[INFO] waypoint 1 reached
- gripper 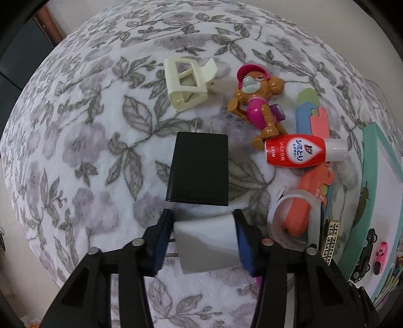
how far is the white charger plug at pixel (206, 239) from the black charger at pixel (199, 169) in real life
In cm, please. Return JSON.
{"estimate_cm": 4.9}
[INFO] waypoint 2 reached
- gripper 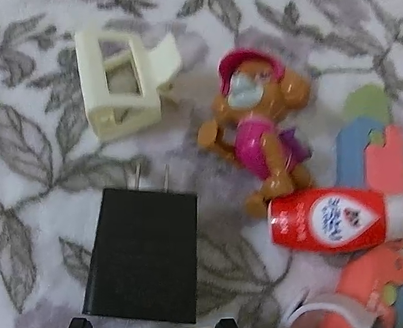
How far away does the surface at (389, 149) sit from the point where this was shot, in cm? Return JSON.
{"estimate_cm": 17.2}
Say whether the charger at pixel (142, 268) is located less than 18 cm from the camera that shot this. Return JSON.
{"estimate": true}
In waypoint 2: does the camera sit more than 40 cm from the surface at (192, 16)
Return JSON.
{"estimate": false}
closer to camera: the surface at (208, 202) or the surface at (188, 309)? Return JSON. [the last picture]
{"estimate": "surface at (188, 309)"}
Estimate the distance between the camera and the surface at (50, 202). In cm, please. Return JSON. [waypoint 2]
{"estimate_cm": 15.3}
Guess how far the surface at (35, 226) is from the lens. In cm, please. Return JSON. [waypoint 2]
{"estimate_cm": 14.7}
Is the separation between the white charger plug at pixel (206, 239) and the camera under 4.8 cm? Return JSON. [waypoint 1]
{"estimate": false}
